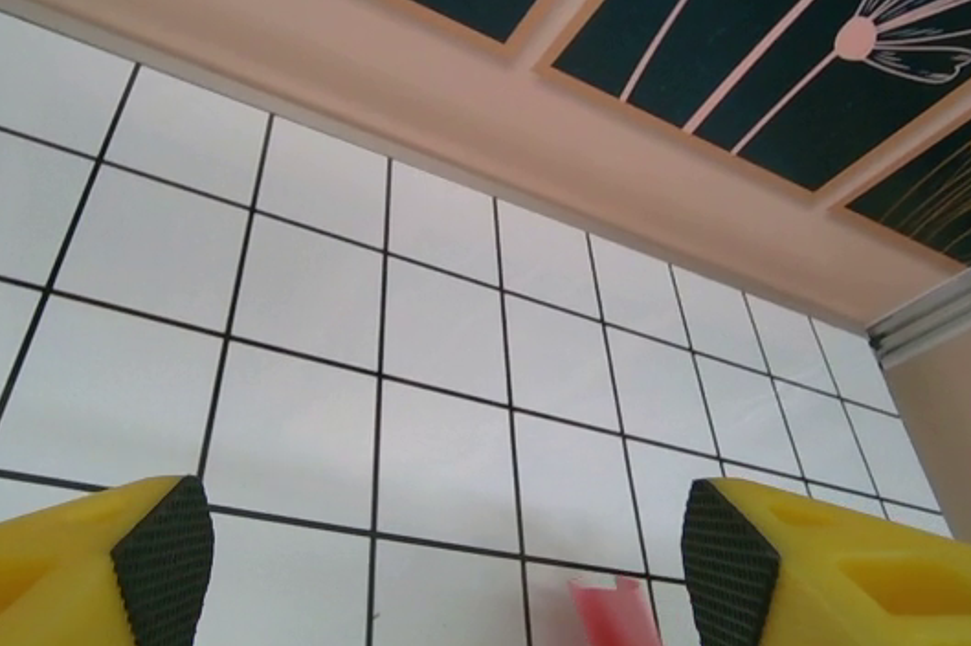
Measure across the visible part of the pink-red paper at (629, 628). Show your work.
Physical size: about 3.8 cm
Endpoints: (590, 643), (652, 620)
Apparent size = sqrt((652 - 590)^2 + (643 - 620)^2) = 66 px
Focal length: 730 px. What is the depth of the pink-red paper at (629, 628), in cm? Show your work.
Depth = focal length * physical size / apparent size = 730 * 3.8 / 66 = 42.0 cm
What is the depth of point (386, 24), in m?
0.540
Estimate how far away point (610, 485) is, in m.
0.508
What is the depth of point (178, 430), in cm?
38.4
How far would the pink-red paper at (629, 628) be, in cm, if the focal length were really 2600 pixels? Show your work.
Depth = focal length * physical size / apparent size = 2600 * 3.8 / 66 = 149.7 cm
